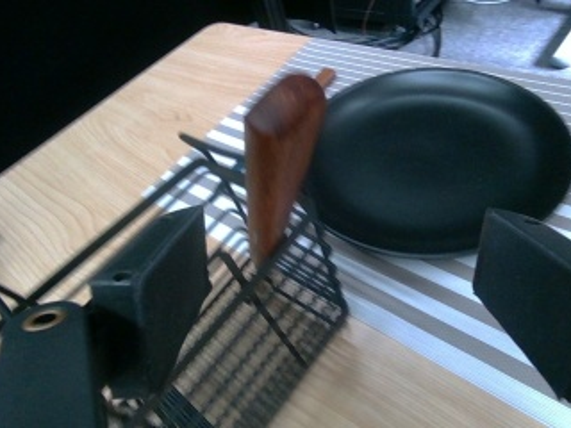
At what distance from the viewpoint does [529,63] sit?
121.8 cm

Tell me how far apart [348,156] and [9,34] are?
3.076 ft

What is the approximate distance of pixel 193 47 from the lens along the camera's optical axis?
56.8 centimetres

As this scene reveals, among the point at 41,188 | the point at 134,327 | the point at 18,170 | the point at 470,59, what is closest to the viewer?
the point at 134,327

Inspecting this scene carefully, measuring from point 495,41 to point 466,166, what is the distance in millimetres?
1326

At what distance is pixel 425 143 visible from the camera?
322 mm

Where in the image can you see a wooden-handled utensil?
(281, 161)

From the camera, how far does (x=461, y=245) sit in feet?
0.782

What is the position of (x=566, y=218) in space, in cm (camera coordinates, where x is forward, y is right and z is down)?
(25.9, 19.5, 0.3)

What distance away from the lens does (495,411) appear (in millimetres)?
202

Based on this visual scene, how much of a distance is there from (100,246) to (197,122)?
274 millimetres

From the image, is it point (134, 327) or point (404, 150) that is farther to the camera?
point (404, 150)

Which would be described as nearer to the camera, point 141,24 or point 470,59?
point 141,24

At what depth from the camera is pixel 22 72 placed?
3.040 ft

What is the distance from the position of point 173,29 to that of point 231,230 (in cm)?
110.9

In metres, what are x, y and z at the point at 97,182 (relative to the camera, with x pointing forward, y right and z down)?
(0.410, -0.195, -0.032)

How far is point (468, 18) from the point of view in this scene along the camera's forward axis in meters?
1.459

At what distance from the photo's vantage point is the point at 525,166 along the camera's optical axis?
280 mm
